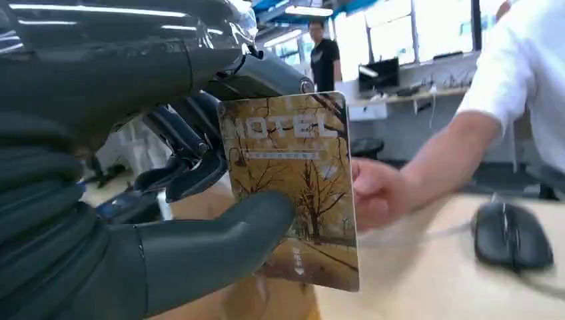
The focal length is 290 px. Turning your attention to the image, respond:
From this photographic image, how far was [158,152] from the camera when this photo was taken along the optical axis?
0.961 meters

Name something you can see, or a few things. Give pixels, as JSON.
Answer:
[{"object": "hotel key card", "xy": [294, 190]}]

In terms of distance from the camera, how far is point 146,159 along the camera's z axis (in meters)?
1.003

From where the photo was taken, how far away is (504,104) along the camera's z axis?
43.1 cm
